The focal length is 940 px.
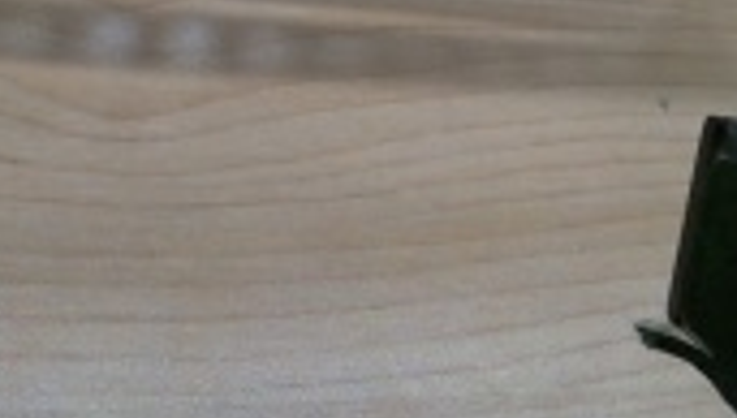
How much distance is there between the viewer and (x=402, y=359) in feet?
0.458

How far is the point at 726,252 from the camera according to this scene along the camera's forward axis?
9.6cm

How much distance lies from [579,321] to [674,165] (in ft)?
0.155

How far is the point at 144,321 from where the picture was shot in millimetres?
126

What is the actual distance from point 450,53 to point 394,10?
0.014m

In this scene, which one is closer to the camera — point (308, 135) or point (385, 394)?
point (385, 394)

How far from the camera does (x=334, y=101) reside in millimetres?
164

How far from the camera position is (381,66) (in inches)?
6.83

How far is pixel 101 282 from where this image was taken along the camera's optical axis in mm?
126

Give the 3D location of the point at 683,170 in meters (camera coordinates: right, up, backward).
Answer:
(0.057, 0.008, -0.189)

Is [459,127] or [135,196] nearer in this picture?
[135,196]

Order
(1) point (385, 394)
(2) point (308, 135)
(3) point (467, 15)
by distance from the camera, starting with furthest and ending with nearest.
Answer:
(3) point (467, 15) → (2) point (308, 135) → (1) point (385, 394)

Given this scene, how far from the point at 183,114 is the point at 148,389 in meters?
0.048

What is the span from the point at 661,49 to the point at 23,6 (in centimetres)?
13.3

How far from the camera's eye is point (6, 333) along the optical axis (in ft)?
0.382

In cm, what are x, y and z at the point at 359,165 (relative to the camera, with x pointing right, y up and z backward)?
(-0.2, 0.7, -15.7)

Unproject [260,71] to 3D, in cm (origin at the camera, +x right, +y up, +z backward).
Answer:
(-1.9, 2.4, -16.1)

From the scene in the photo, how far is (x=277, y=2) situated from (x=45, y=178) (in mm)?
62

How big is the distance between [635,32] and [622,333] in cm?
7.8

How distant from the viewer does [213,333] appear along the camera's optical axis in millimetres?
129

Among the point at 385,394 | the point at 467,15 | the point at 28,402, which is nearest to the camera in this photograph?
the point at 28,402

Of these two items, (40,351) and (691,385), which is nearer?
(40,351)

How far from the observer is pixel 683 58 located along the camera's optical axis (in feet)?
0.695
